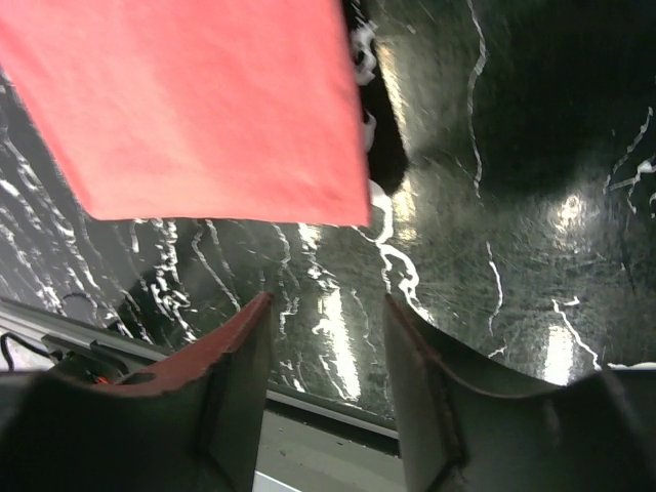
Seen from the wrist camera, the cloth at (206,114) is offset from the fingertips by 5.8cm left.
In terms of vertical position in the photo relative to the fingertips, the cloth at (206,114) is further up.
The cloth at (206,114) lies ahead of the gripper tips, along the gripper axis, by 9.1cm.
